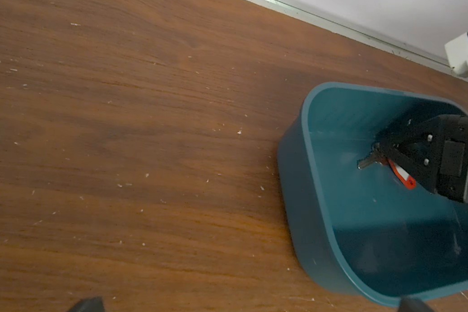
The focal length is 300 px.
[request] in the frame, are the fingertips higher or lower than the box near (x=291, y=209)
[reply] Lower.
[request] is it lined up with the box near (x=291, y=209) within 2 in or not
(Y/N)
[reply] N.
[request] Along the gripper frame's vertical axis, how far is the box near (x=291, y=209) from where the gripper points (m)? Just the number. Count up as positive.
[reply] -0.077
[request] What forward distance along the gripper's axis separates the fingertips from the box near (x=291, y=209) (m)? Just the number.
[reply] 0.132
